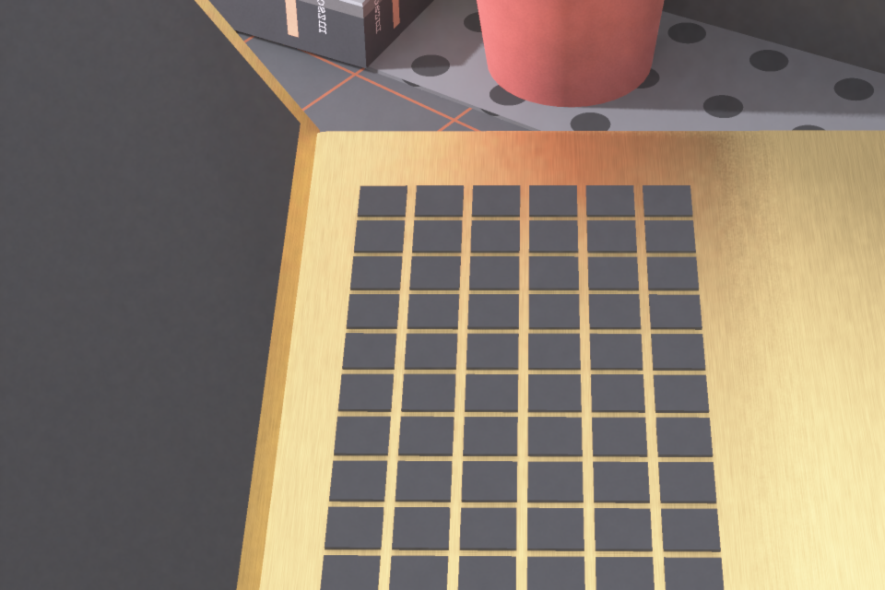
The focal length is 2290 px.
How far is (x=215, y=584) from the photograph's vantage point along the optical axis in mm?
613

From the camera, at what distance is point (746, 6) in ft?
2.793

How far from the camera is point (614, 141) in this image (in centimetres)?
78.9

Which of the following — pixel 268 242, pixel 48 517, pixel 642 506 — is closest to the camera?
pixel 48 517

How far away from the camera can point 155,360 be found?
2.085 ft

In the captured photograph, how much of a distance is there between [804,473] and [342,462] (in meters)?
0.134

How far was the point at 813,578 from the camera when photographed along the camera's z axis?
24.81 inches

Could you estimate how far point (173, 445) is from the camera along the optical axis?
62.5cm

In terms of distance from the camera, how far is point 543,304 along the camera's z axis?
0.721 meters

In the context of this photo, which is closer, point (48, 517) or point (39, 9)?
point (48, 517)

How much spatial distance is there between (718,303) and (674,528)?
10.1 cm

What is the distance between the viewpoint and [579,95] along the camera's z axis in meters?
0.822

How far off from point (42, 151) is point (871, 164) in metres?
0.293

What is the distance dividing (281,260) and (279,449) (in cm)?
7.9

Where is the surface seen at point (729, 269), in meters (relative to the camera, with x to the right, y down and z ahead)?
(0.092, -0.008, 0.734)

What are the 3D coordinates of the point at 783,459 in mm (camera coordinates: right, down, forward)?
(99, 48, 666)

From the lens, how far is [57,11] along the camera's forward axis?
0.673m

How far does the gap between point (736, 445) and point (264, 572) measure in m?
0.144

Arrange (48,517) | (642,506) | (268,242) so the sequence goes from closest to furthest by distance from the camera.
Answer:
(48,517), (642,506), (268,242)

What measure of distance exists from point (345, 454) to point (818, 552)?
140mm

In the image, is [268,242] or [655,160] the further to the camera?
[655,160]

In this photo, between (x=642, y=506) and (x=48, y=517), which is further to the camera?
(x=642, y=506)

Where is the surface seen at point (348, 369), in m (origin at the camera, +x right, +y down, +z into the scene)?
(-0.029, 0.023, 0.701)
